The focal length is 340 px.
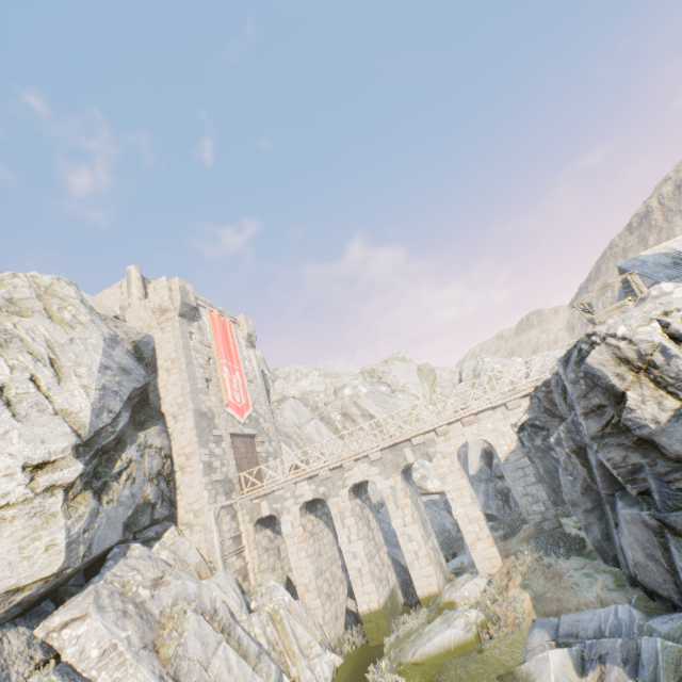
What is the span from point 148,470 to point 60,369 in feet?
20.4

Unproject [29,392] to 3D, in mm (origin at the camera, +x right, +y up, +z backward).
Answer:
(-11362, -1884, -12430)

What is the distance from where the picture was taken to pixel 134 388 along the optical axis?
17828 mm

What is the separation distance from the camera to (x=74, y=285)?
17922 mm

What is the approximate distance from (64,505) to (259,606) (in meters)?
10.1

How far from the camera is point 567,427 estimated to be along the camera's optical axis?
12086mm

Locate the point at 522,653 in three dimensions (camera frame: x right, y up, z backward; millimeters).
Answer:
(5203, -8957, -9766)

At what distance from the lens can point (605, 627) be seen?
898 cm

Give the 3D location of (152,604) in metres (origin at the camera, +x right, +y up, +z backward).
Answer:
(-6.68, -9.37, -12.11)

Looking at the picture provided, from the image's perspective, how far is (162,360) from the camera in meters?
21.6

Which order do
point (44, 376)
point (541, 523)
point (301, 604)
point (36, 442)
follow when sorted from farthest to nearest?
point (301, 604), point (541, 523), point (44, 376), point (36, 442)

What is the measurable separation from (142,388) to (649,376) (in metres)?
21.4

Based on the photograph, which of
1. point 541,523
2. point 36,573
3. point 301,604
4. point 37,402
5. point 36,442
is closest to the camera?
point 36,573

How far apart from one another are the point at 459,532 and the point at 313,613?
1316 cm

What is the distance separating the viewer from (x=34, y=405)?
12.2 metres

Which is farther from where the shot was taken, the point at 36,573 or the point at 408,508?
the point at 408,508

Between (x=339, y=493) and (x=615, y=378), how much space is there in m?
13.9

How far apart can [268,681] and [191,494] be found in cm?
896

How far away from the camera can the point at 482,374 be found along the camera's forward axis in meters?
37.4

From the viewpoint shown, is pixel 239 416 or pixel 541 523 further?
pixel 239 416

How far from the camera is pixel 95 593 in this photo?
36.3 feet

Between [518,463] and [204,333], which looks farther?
[204,333]

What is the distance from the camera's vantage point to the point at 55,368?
45.2 feet
